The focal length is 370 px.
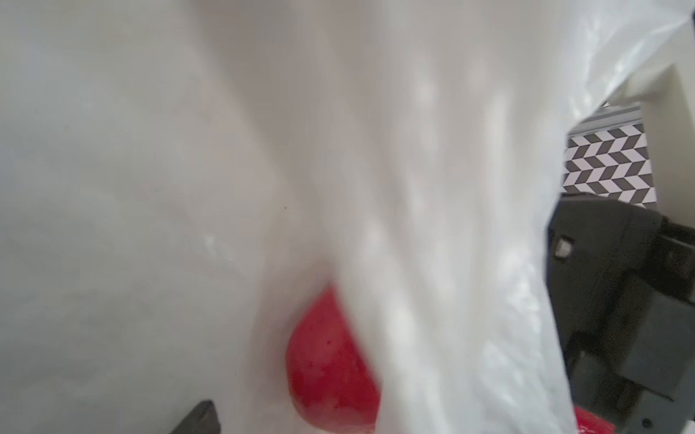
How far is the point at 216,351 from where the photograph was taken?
0.357ft

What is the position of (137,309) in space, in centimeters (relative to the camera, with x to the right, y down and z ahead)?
(-5.3, 2.2, 9.2)

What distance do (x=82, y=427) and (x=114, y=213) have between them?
0.045 meters

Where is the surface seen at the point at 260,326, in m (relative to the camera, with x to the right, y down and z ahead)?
(-0.029, 0.034, 0.123)

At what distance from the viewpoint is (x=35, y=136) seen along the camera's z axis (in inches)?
3.08

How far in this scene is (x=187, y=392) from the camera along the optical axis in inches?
3.96

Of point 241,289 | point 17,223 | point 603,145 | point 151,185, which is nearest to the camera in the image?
point 17,223

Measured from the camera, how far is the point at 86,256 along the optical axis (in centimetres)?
8.4

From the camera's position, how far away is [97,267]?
8.6cm

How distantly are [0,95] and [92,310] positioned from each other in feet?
0.153

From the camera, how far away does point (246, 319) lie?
0.118 m

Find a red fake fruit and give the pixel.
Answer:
[327,368]

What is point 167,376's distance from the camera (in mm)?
96

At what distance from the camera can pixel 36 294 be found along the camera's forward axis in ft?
0.251

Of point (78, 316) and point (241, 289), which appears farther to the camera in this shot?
point (241, 289)

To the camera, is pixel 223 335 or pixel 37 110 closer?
pixel 37 110
